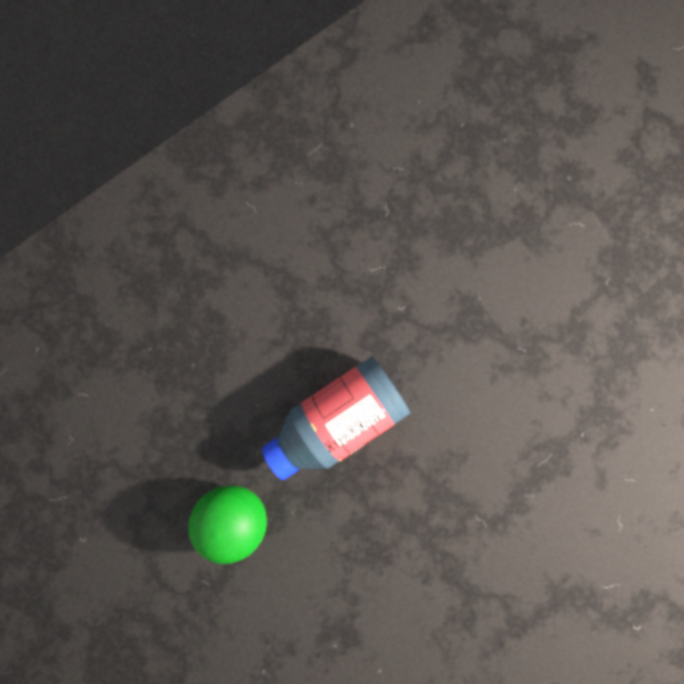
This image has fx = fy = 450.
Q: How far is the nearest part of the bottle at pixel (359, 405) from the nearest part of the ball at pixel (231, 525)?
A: 2.6 cm.
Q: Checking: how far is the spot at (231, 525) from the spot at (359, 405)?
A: 12.4 cm.
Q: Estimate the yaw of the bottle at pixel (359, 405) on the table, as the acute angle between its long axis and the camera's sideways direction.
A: 33°.
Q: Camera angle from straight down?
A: 7°.
